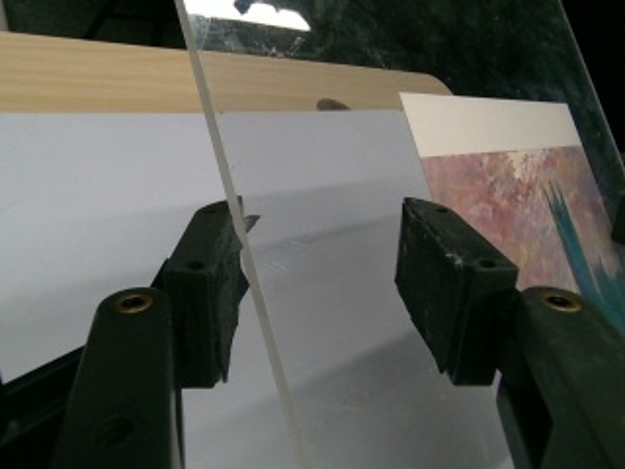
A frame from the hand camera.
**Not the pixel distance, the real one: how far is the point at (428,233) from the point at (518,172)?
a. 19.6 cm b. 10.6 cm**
b

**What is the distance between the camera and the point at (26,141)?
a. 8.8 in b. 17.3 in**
a

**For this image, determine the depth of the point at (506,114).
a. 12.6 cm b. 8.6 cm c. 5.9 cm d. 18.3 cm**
d

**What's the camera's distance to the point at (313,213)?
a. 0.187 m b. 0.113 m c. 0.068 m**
b

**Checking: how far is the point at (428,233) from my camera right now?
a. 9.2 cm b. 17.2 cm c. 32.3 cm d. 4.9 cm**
a

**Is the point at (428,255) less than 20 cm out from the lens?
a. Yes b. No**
a

